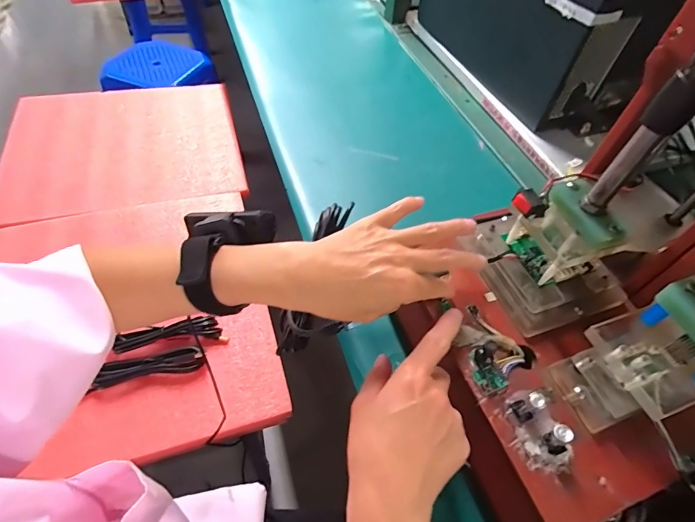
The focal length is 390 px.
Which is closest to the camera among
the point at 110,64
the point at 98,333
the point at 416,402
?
the point at 416,402

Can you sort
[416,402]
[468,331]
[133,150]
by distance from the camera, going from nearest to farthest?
[416,402] → [468,331] → [133,150]

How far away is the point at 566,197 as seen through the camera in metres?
0.308

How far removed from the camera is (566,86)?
21.00 inches

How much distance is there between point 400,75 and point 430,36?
6.87 inches

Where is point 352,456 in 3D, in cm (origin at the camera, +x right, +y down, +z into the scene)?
(0.3, 11.6, 23.5)

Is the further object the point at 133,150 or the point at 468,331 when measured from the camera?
the point at 133,150

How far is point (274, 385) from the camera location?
1.812 feet

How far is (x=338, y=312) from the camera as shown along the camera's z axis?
0.271 metres

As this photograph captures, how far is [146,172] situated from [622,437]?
95.2 cm

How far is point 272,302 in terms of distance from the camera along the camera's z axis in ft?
0.880

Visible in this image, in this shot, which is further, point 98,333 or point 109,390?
point 109,390

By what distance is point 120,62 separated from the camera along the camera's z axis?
1.275 meters

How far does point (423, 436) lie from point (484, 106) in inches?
22.87

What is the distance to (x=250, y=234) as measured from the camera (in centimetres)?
31.3

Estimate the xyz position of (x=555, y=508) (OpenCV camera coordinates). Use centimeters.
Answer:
(12.9, 15.4, 24.5)

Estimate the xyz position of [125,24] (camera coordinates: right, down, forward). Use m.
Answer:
(-1.288, -1.369, 2.285)

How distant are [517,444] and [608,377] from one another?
0.084 metres

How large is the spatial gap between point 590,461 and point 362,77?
0.659m

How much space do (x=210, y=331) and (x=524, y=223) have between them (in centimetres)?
45.5

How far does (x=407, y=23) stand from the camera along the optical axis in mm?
816

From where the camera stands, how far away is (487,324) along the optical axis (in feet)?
1.050

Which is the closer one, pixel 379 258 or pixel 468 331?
pixel 379 258
